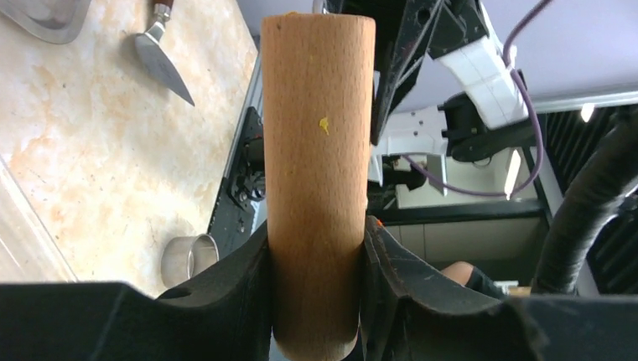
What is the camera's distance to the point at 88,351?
1.25 inches

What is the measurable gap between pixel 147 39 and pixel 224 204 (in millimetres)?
254

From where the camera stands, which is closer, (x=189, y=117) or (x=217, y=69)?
(x=189, y=117)

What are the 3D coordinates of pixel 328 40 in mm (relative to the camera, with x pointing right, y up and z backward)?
(2, 34, -87)

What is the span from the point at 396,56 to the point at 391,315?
0.590 ft

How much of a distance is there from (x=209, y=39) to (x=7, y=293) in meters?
0.596

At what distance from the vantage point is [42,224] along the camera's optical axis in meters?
0.283

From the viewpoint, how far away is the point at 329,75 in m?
0.090

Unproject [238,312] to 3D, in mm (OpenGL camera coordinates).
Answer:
(-16, -26, -70)

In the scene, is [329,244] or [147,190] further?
[147,190]

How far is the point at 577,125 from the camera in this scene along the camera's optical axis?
11.851 ft

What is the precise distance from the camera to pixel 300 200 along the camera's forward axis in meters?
0.100

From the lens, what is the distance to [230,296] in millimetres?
69

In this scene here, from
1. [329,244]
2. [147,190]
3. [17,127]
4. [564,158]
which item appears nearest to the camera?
[329,244]

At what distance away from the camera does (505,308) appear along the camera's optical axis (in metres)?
0.038

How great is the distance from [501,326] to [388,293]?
1.75 inches

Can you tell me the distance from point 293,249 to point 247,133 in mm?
576

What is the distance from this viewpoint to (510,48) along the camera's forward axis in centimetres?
40.6

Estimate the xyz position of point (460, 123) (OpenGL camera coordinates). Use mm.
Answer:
(210, 84, -533)

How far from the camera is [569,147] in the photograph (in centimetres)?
373.8

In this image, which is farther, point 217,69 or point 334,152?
point 217,69

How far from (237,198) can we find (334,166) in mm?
518

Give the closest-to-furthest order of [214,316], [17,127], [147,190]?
[214,316] < [17,127] < [147,190]
